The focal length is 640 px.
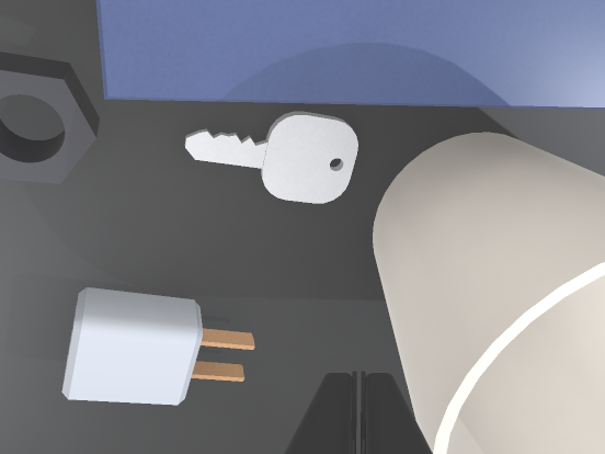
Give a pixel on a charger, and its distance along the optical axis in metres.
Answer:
(141,348), 0.181 metres

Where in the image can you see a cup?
(598, 358)

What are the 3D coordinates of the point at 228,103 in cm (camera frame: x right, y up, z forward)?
(-1.9, 3.2, 17.1)

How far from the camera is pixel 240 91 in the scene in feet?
0.446

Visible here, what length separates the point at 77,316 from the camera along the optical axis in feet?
0.580

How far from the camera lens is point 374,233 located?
197 millimetres

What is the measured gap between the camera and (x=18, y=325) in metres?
0.191

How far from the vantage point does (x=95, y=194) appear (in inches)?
6.95

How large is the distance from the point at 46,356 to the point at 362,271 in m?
0.099

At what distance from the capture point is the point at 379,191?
0.634ft

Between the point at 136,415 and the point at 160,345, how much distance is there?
1.88 inches

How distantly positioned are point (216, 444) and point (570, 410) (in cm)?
12.2

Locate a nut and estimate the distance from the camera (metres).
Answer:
(16,149), 0.159 metres

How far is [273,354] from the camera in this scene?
8.52 inches

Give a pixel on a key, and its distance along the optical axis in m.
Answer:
(288, 155), 0.179 m

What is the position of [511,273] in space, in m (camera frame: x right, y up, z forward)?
(0.040, -0.009, 0.122)

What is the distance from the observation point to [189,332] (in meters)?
0.183

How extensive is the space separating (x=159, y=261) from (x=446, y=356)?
96 mm
